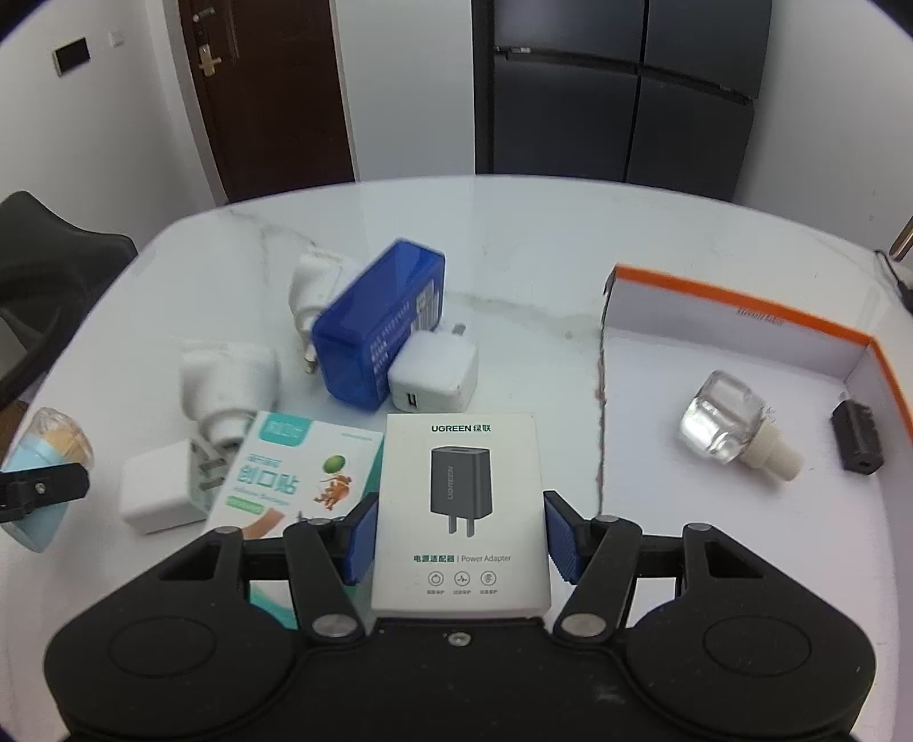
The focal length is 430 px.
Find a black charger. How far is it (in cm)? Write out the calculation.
Pixel: (461, 472)
Edges: (430, 491), (491, 491)
Size in pixels = 491 - 430 = 61 px
True size ≈ 1.9 cm
Distance from the camera = focal length · true size / size in pixels = 430 · 1.9 / 61 = 13.4 cm
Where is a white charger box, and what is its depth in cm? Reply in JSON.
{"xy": [169, 485], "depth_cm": 17.6}
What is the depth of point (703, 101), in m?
0.84
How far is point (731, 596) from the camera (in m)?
0.06
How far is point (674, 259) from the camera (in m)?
0.33
